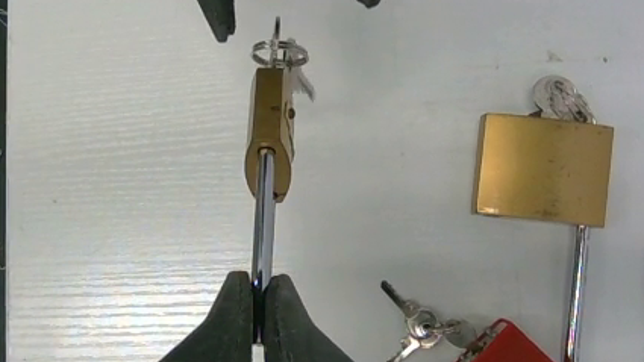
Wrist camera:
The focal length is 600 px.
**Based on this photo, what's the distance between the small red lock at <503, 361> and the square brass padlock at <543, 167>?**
Somewhere around 8 centimeters.

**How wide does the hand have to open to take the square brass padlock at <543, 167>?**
I'd put it at 6 centimeters.

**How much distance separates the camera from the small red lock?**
25 centimeters.

